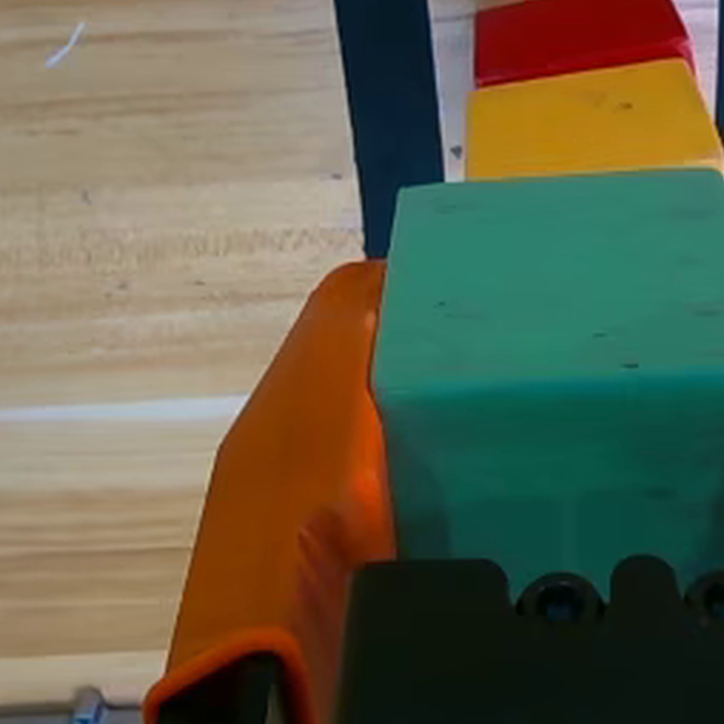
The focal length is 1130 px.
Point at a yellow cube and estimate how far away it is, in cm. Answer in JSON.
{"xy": [619, 115], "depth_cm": 18.8}
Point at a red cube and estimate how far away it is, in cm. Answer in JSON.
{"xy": [619, 21], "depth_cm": 22.1}
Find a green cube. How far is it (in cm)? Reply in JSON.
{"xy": [580, 363], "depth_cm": 10.8}
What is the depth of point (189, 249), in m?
0.266
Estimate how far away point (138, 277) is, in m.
0.269
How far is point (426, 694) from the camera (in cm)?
7.1
